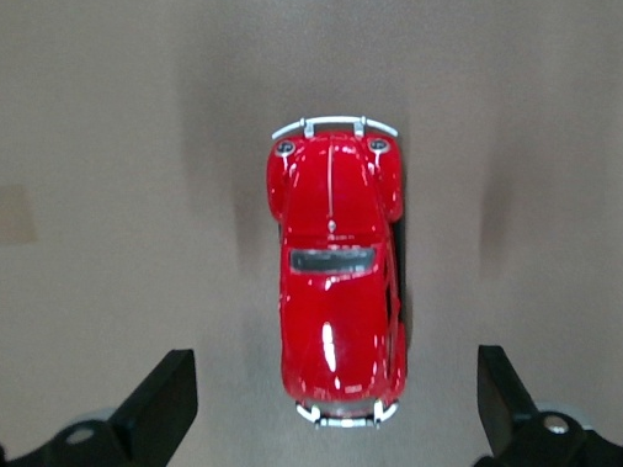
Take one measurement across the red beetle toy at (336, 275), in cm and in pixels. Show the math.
Actual size: about 11.6 cm
Endpoints: (334, 116), (339, 425)
Size in pixels = sqrt((339 - 334)^2 + (425 - 116)^2) = 309 px
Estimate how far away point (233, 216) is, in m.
0.182
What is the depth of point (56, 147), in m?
0.178
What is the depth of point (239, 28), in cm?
16.9
